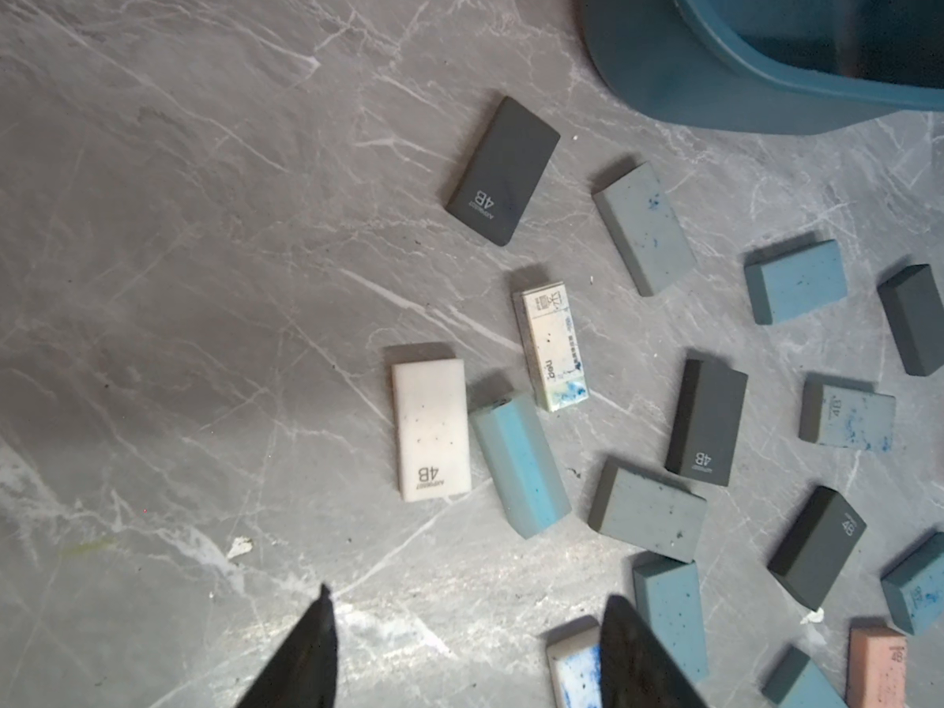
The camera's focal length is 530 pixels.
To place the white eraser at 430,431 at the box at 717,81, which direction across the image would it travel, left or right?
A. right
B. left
A
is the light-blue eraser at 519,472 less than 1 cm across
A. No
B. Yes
A
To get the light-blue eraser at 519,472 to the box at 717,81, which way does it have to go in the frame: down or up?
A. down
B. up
B
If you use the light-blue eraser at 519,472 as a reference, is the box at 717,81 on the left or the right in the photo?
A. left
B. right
B
